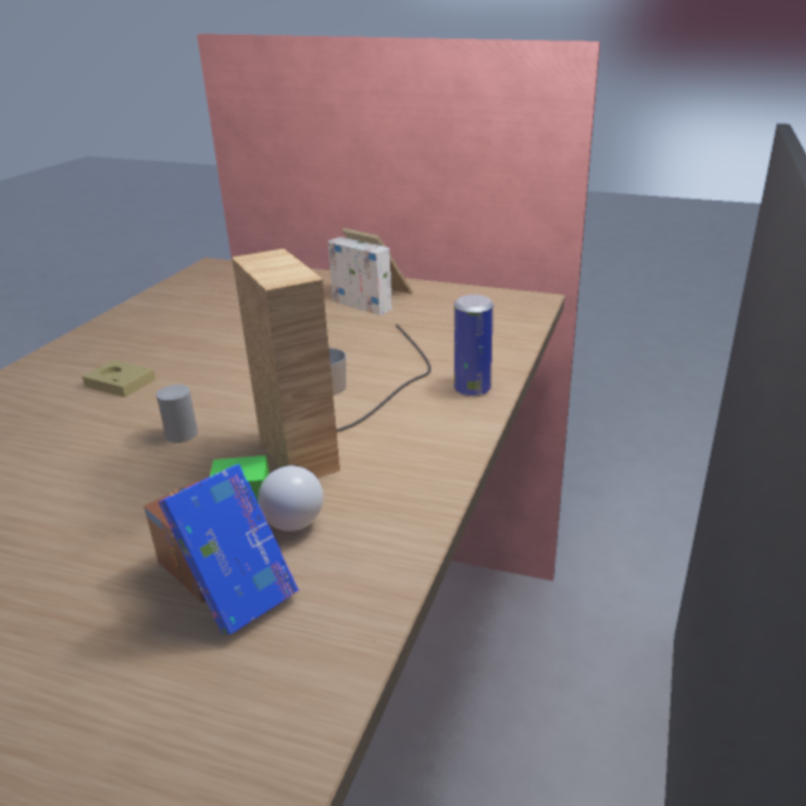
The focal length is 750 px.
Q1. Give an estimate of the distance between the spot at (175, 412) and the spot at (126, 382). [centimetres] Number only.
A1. 17.4

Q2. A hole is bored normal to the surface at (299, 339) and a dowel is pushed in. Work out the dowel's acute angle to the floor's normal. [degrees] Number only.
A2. 90

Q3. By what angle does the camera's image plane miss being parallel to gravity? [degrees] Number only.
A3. 29

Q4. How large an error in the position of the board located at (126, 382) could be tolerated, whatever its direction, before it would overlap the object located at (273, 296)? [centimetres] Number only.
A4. 24.0

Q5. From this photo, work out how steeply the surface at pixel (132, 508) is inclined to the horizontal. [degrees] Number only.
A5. 0

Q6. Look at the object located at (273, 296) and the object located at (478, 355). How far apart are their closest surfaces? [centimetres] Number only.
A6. 21.5

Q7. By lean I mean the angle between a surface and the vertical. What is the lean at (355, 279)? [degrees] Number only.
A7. 0

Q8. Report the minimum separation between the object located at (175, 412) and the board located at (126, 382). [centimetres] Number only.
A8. 12.7

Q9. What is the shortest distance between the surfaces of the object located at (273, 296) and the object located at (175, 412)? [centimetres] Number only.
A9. 8.4

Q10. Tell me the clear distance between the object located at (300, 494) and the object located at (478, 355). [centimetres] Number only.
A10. 29.9

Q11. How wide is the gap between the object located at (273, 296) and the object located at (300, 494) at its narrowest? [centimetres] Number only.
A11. 3.6

